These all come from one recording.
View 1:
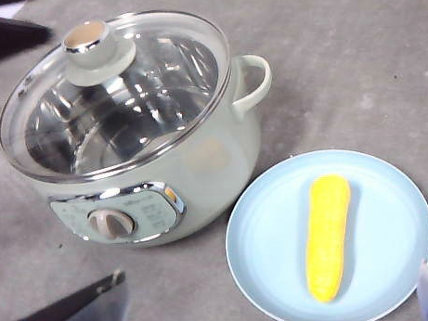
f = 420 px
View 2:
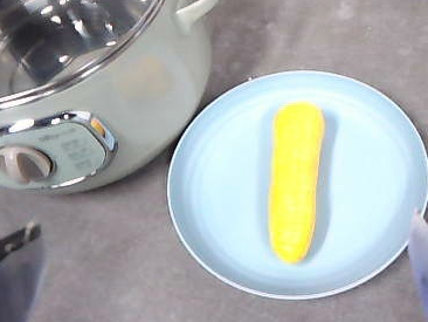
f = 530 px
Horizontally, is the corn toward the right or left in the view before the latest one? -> right
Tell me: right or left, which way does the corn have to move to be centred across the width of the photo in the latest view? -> left
